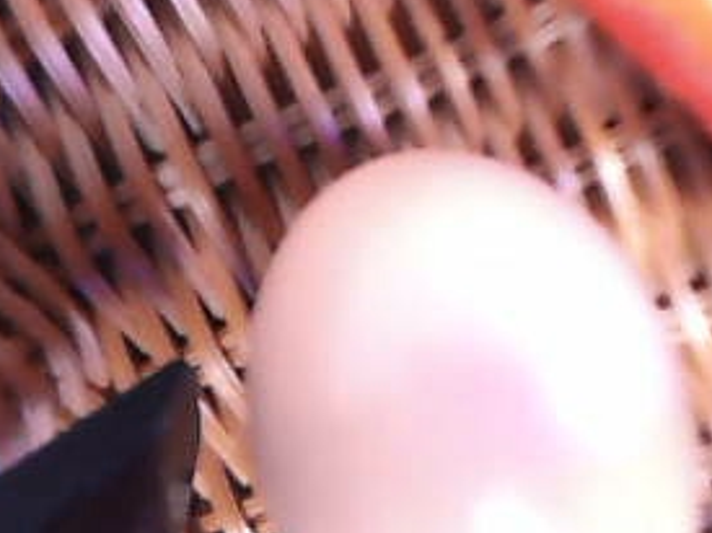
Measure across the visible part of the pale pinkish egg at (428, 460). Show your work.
Actual span ≈ 4.4 cm
Opposite edges: (279, 532), (671, 344)
Span in pixels = √((671 − 279)² + (532 − 344)²) = 435 px
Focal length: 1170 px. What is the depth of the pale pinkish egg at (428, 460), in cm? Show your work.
Distance = focal length × actual span ÷ span in pixels = 1170 × 4.4 ÷ 435 = 11.8 cm
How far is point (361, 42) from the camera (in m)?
0.141
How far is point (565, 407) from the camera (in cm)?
11.4
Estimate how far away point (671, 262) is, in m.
0.151
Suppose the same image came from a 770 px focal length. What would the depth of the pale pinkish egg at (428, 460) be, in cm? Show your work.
Distance = focal length × actual span ÷ span in pixels = 770 × 4.4 ÷ 435 = 7.8 cm
